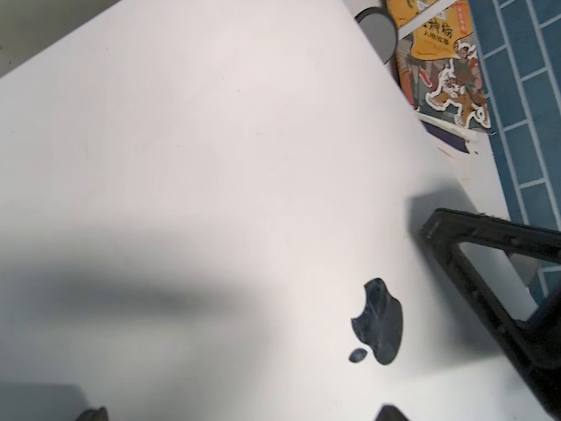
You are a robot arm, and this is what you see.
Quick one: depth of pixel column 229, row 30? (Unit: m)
around 0.146 m
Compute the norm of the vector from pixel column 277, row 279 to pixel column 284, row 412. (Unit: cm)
around 4.2 cm
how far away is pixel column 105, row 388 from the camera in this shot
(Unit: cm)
around 9.7 cm
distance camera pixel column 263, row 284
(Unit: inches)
around 5.5 in
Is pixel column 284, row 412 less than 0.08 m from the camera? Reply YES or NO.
NO
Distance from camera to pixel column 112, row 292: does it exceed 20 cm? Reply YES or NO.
NO
